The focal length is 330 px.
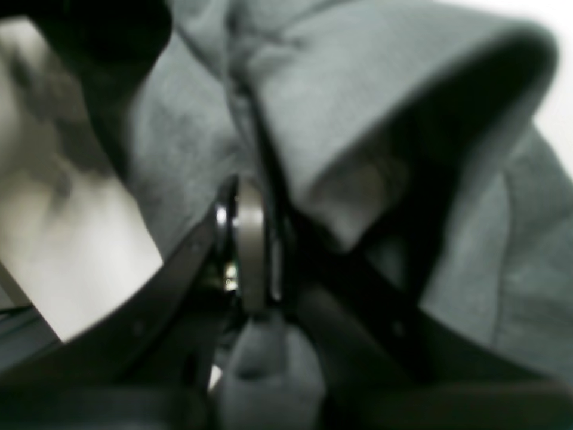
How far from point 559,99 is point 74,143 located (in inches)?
9.78

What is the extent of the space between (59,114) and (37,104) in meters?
0.017

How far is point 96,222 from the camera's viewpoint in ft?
0.653

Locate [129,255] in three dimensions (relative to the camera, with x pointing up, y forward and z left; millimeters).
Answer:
(-25, 199, 99)

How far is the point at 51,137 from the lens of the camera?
0.635ft

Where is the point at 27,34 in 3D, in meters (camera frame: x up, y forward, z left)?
(0.109, 0.184, 0.156)

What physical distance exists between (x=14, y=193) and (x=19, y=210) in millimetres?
12

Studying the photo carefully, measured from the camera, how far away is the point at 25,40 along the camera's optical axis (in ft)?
0.607

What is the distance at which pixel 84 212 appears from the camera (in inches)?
7.85

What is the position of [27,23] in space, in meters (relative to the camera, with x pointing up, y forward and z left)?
(0.115, 0.183, 0.155)

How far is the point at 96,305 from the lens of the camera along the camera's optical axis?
0.211 metres

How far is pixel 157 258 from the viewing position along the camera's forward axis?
19.4 cm

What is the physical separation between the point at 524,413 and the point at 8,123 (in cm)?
27.5

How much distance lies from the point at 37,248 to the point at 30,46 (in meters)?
0.129

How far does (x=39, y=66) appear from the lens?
186 mm

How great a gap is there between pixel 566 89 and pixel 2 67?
0.302 m

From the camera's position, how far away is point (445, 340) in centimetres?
5.7

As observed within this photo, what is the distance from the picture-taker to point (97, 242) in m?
0.201
